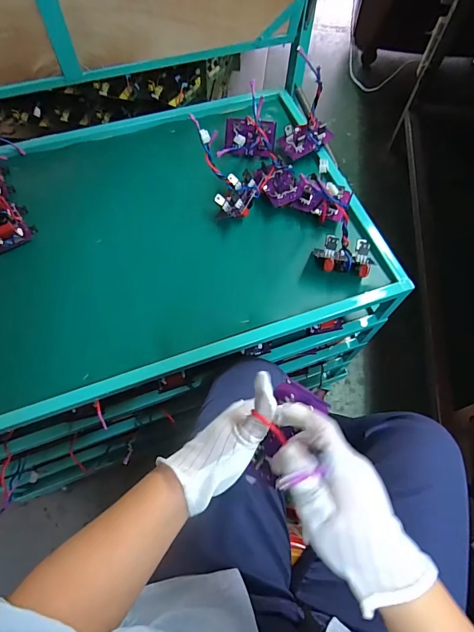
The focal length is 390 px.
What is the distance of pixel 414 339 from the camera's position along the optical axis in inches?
45.61

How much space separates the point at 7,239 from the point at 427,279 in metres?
1.083

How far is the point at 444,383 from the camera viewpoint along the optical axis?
1.003 m

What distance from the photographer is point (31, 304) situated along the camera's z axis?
0.638 metres

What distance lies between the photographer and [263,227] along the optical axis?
698mm

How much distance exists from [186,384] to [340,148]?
1.402 m

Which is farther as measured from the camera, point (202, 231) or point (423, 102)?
point (423, 102)

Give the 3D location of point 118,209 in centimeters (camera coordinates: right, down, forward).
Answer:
(-22.2, -19.9, 72.2)

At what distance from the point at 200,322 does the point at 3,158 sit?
1.630 ft

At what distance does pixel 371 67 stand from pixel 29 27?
178.5cm

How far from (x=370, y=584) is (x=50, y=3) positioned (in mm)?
788

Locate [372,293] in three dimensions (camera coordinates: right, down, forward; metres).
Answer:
(0.227, -0.037, 0.643)

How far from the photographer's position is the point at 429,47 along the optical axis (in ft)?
4.242

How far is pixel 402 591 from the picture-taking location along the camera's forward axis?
0.265 m

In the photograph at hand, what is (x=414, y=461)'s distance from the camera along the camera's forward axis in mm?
533

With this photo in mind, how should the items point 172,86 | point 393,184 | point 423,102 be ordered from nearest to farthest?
point 172,86, point 423,102, point 393,184

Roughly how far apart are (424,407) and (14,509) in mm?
1166

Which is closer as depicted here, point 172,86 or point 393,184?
point 172,86

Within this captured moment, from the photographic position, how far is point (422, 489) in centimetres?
52.3

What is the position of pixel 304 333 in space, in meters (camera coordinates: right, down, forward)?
(0.130, 0.034, 0.746)

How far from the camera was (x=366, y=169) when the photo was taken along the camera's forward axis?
5.199ft

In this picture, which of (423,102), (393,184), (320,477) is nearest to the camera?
(320,477)
